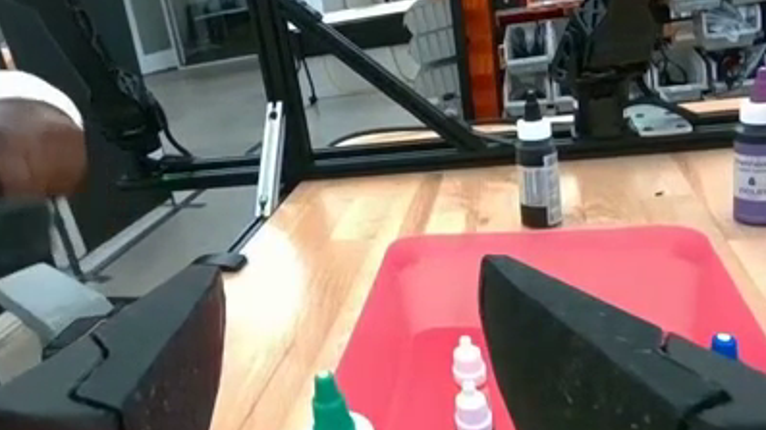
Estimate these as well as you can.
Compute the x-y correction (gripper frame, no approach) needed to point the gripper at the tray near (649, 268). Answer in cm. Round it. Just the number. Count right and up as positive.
(21, -14)
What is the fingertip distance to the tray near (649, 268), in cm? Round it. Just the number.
35
